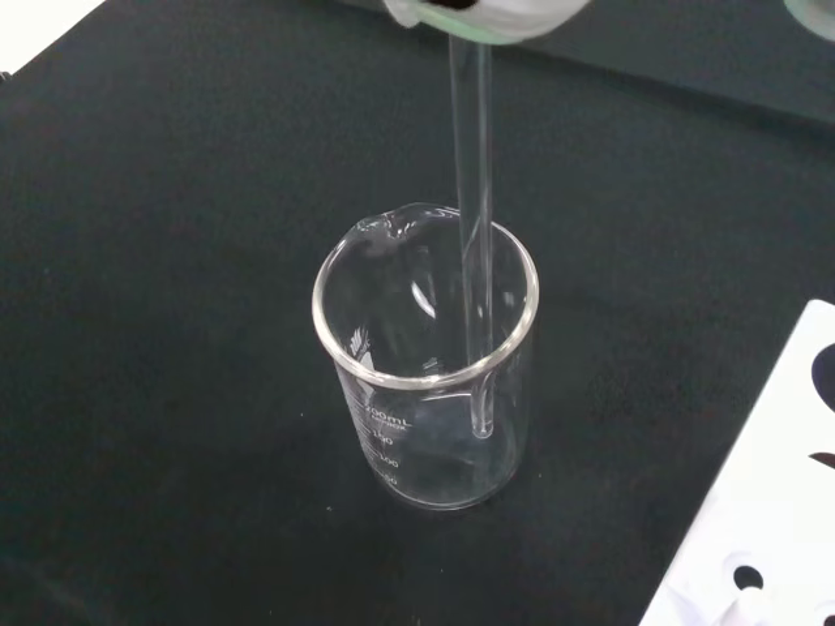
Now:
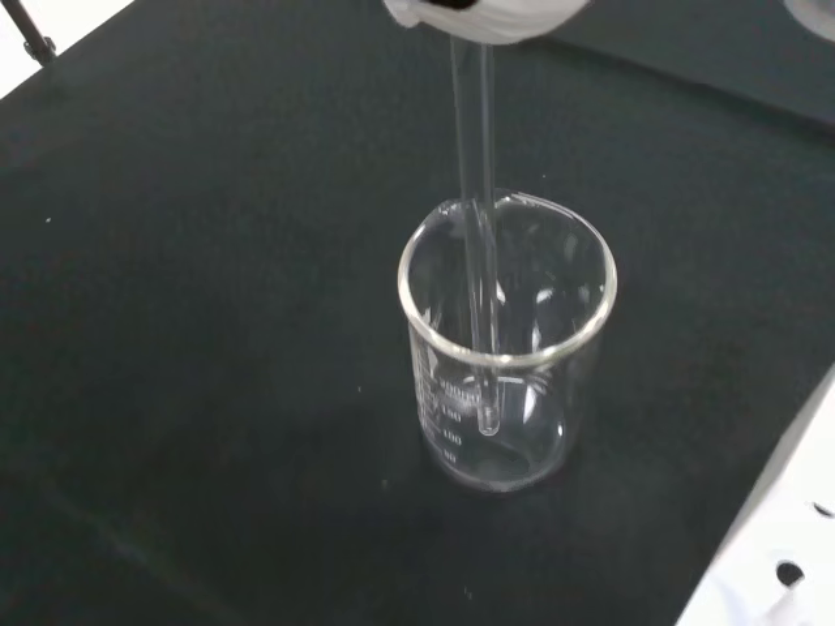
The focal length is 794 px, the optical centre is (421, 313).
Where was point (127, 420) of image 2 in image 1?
[63, 463]
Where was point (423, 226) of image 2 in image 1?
[341, 246]
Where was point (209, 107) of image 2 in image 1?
[144, 135]
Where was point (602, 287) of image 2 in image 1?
[524, 294]
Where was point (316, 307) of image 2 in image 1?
[256, 332]
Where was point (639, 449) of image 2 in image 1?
[589, 457]
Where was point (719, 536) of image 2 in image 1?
[673, 543]
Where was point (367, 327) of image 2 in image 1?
[309, 350]
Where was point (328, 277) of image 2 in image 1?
[268, 300]
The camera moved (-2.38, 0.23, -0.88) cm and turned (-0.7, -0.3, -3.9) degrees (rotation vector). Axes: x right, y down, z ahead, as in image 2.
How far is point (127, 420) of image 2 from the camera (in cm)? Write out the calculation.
Same point in image 1: (63, 463)
Lens distortion: small
Without the rotation = (63, 463) rotated by (0.7, 0.3, 3.9) degrees = (60, 428)
Shift in x = 60 - 127 = -67 px
Pixels from centre = 60 - 421 = -361 px
Depth = (focal length * move right - pixels from centre * move ahead) / shift = (794 * (-2.38) - (-361) * (-0.88)) / (-67) = (-1889.72 - 317.68) / (-67) = -2207.4 / (-67) = 32.9 cm
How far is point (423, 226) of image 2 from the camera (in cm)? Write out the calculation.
Same point in image 1: (341, 246)
Lens distortion: small
Without the rotation = (341, 246) rotated by (0.7, 0.3, 3.9) degrees = (350, 231)
Shift in x = 350 - 423 = -73 px
Pixels from centre = 350 - 421 = -71 px
Depth = (focal length * move right - pixels from centre * move ahead) / shift = (794 * (-2.38) - (-71) * (-0.88)) / (-73) = (-1889.72 - 62.48) / (-73) = -1952.2 / (-73) = 26.7 cm
